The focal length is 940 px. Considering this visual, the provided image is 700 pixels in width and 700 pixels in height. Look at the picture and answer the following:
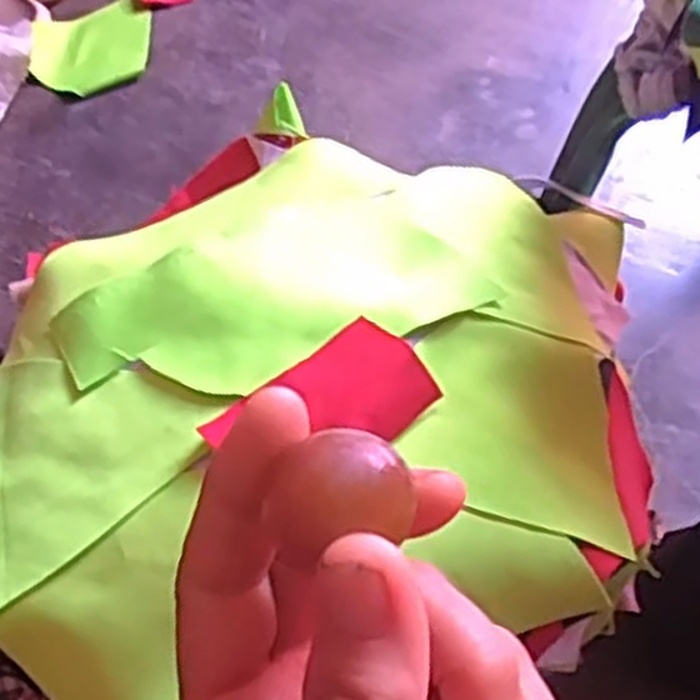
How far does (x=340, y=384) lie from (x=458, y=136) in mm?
632

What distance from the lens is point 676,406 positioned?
34.04 inches

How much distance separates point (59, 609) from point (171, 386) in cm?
11.7

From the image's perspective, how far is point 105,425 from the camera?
44.7 cm

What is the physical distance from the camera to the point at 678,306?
3.001 ft

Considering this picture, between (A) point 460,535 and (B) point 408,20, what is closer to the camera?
(A) point 460,535

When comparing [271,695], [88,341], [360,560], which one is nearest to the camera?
[360,560]

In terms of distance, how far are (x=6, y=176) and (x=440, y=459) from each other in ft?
2.257

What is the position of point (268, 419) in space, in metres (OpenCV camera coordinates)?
(-0.016, 0.013, 0.176)

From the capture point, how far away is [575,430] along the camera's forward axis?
47.3 cm

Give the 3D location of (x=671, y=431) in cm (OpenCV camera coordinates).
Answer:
(28.3, 7.5, 85.2)

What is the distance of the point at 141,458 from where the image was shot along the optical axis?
1.423ft

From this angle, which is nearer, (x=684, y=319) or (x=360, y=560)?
(x=360, y=560)

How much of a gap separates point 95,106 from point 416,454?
2.364 feet

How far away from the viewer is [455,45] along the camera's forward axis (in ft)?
3.564

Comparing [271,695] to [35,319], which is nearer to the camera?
[271,695]

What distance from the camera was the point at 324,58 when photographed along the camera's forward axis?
3.483 feet

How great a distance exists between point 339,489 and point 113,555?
0.277 meters

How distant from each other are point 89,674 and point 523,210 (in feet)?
1.099

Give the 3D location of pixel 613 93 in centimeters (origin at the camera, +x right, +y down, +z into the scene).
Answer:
(14.7, -14.2, 56.6)

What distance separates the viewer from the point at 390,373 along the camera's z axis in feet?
1.453

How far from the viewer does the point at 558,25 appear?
1101 millimetres

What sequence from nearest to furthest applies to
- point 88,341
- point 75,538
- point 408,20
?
point 75,538
point 88,341
point 408,20
